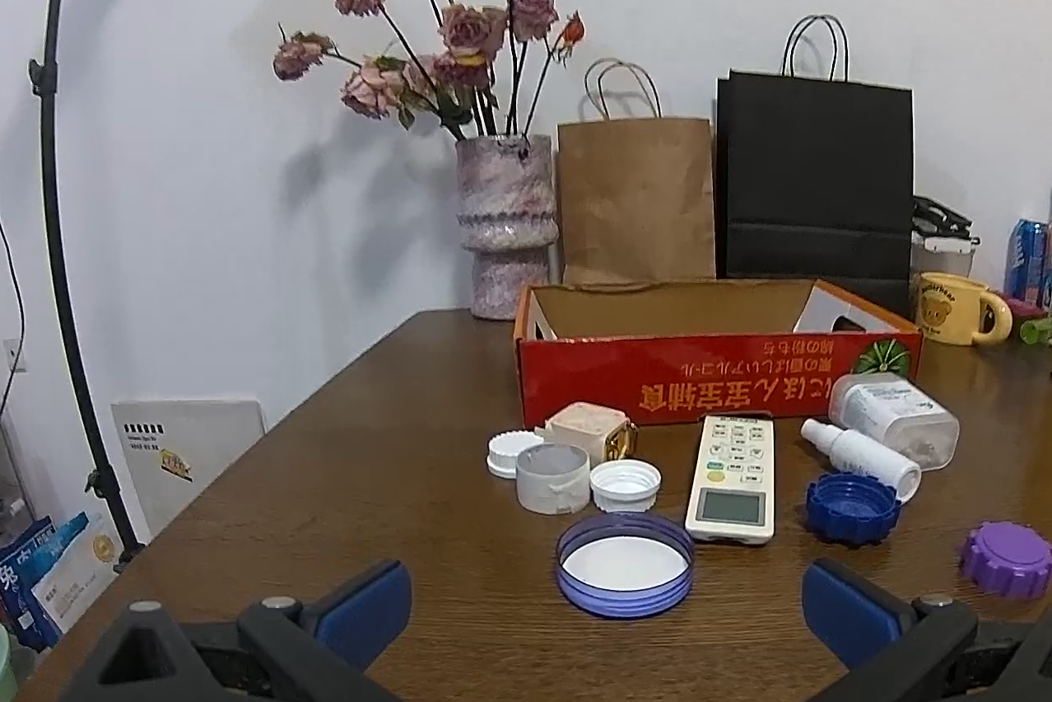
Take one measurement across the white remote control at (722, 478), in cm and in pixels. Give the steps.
True size ≈ 4.7 cm
Edge pixels: (694, 476), (773, 482)
Size in the image = √((773 - 694)² + (482 - 476)²) = 79 px
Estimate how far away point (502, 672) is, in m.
0.238
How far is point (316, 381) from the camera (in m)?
0.971
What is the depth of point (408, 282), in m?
0.903
